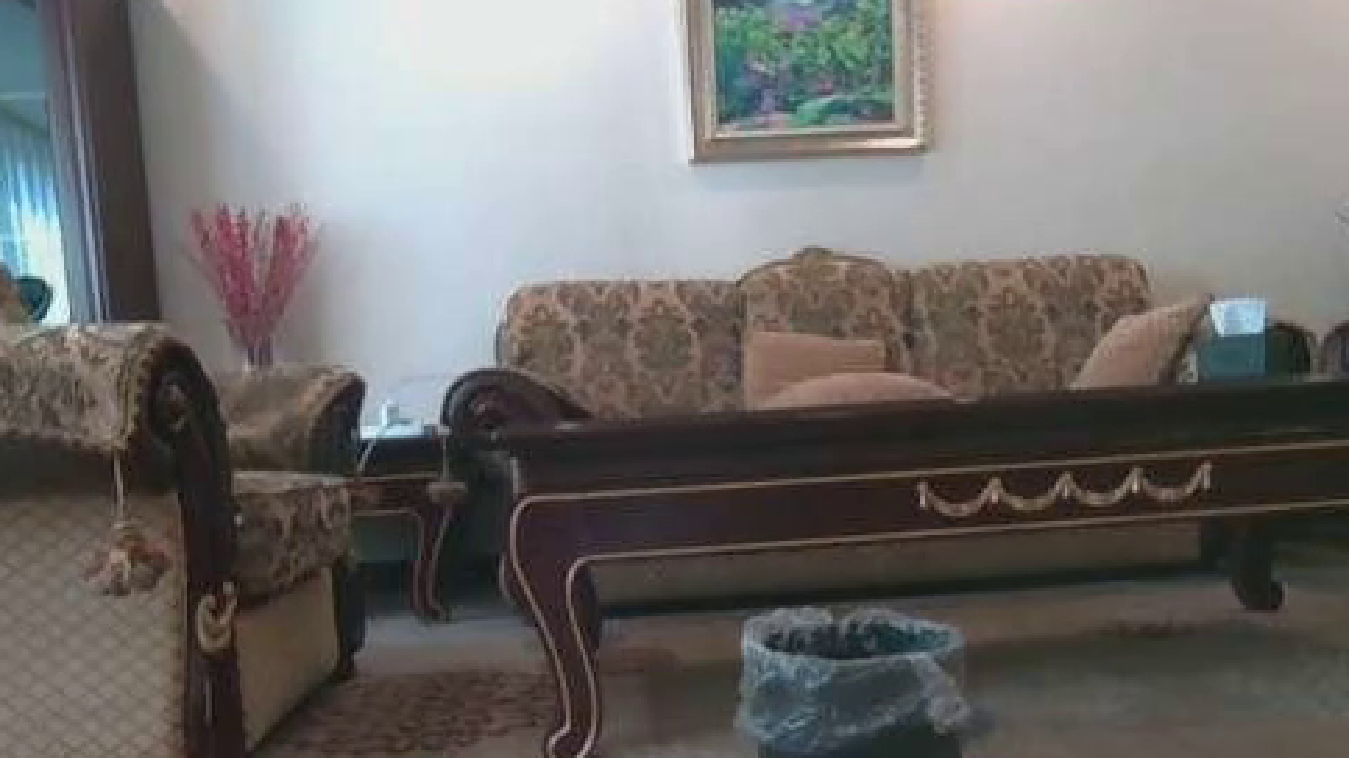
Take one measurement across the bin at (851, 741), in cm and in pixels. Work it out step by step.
Actual span ≈ 21.1 cm
Opposite edges: (753, 741), (962, 741)
Apparent span = 962 − 753 = 209 px
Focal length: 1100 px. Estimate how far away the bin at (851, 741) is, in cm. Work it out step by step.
Distance from the camera = focal length × actual span / apparent span = 1100 × 21.1 / 209 = 111.1 cm
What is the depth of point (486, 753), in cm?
176.4
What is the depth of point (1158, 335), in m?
3.08
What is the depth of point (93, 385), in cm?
128.1
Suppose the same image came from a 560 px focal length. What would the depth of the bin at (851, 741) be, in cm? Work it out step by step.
Distance from the camera = focal length × actual span / apparent span = 560 × 21.1 / 209 = 56.5 cm
